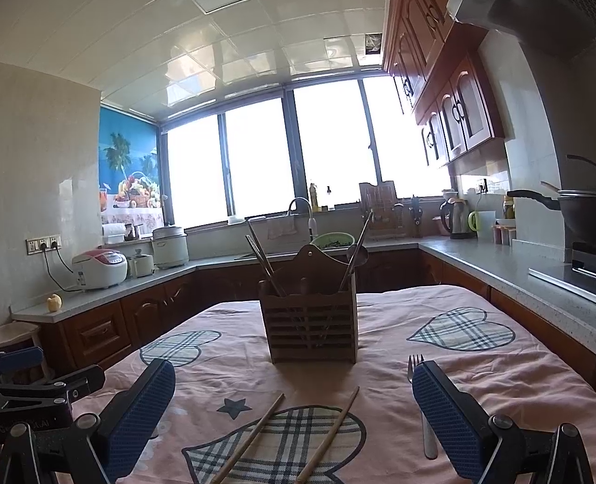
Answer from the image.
Q1. how far is the spot at 288,171 from the spot at 272,420 in real life
(1) 505.0 cm
(2) 232.1 cm
(3) 106.7 cm
A1. 2

Q2. Please determine how far apart the spot at 297,435 and the spot at 227,237 are.
(1) 22.1 cm
(2) 226.4 cm
(3) 48.0 cm
(4) 104.2 cm
A2. 2

Q3. Give the depth of the spot at 297,435 relative to the camera.
(1) 16.3 cm
(2) 10.6 cm
(3) 25.2 cm
(4) 6.9 cm
A3. 3

Q4. nearer the camera? the spot at 272,420 or the spot at 227,237
(1) the spot at 272,420
(2) the spot at 227,237
A4. 1

Q5. The spot at 66,294 — depth?
(1) 116.6 cm
(2) 196.4 cm
A5. 1

